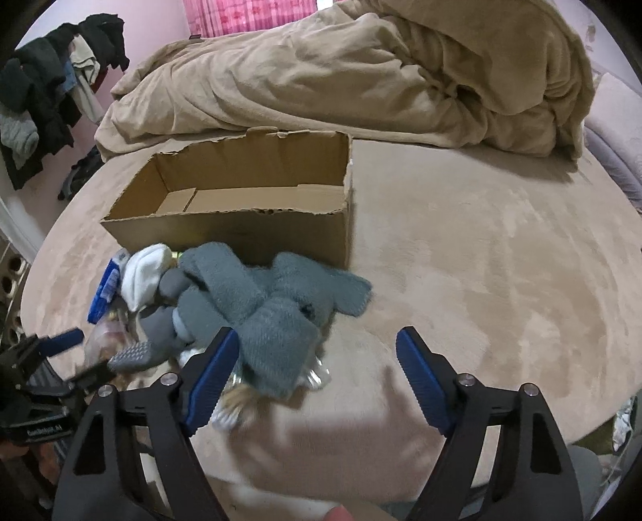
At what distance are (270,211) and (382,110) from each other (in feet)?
0.929

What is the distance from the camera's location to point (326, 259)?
194 millimetres

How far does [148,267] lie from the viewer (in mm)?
155

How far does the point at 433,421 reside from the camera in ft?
0.217

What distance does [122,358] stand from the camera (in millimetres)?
115

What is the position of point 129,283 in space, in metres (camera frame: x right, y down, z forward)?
(-0.141, 0.015, 0.147)

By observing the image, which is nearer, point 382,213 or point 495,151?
point 382,213

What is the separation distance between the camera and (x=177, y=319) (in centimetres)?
14.8

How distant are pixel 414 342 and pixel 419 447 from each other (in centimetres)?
10.5

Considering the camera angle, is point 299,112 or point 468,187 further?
point 299,112

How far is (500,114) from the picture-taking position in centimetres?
28.6

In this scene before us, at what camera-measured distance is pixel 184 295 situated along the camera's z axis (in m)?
0.149

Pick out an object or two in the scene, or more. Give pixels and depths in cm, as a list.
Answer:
- bed (482, 261): 20.1 cm
- open box (241, 233): 17.5 cm

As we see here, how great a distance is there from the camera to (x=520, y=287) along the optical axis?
0.180m

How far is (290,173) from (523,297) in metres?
0.277

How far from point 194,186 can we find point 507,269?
378 millimetres

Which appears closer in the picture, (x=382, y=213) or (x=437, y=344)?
(x=437, y=344)

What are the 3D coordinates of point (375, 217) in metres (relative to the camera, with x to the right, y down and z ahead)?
(0.059, -0.047, 0.245)
